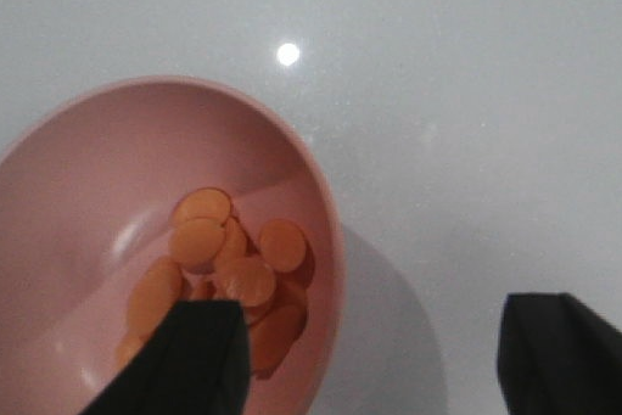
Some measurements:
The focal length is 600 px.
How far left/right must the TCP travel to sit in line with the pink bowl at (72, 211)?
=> left 11.4 cm
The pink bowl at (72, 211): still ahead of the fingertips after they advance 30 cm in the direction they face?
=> no
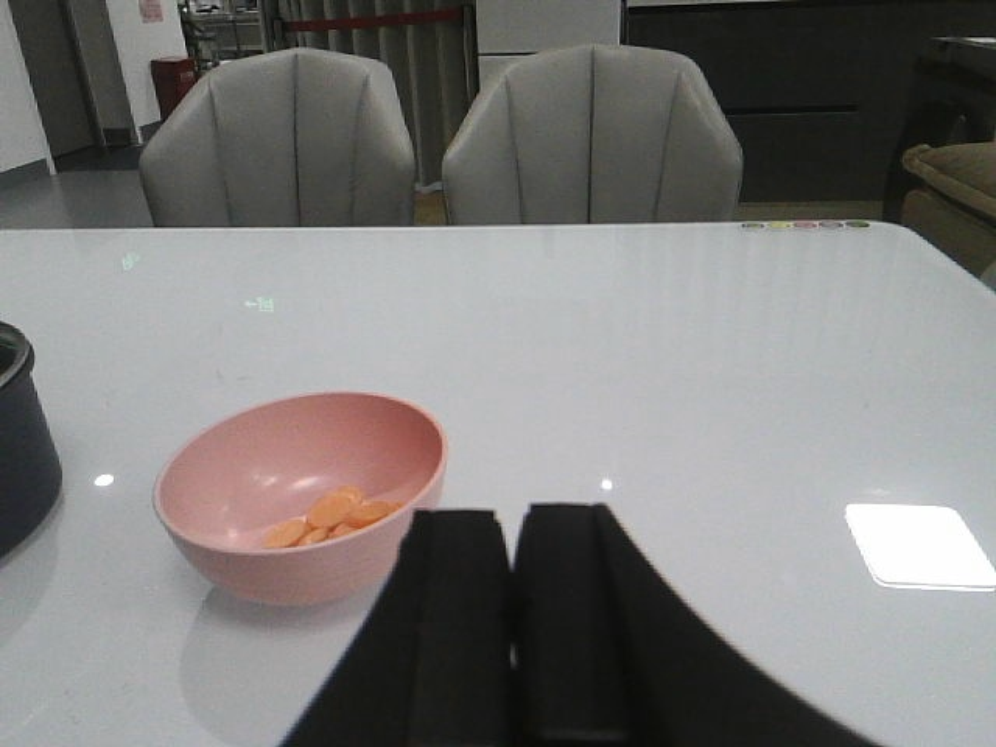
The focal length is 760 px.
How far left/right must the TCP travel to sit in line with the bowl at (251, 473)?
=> left 13.4 cm
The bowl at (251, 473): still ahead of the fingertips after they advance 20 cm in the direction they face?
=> yes
